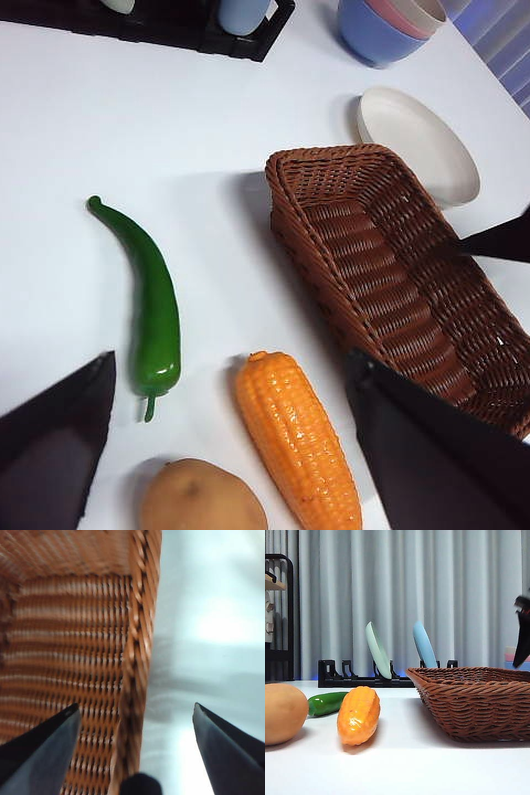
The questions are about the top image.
Relative to the jaws, the side-to-side position of the tan potato at (202, 498) is 0.6 in to the left.
To land the fingertips on the orange corn at (299, 443), translate the gripper 1.7 in to the right, 5.7 in down and 5.7 in forward.
Along where the gripper points, the separation between its tips and the green cucumber at (157, 311) is 7.9 in.
Centering the tool tip on the brown wicker basket at (399, 277) calls for a sideways translation of 6.8 in to the right.
To center on the green cucumber at (157, 311), the arm must translate left.
Judging by the wrist camera, the tool tip reaches alignment with the tan potato at (202, 498) by moving down.
